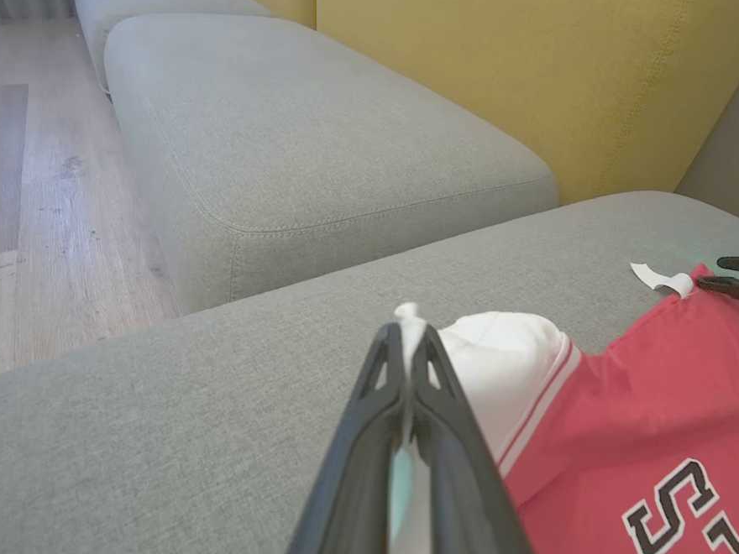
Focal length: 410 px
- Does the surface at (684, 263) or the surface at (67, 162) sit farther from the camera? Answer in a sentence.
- The surface at (67, 162) is more distant.
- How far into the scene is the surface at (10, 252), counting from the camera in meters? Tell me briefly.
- Approximately 0.887 meters.
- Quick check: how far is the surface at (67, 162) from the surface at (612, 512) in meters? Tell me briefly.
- Roughly 1.462 meters.
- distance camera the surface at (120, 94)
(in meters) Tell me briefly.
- 0.872 meters from the camera.
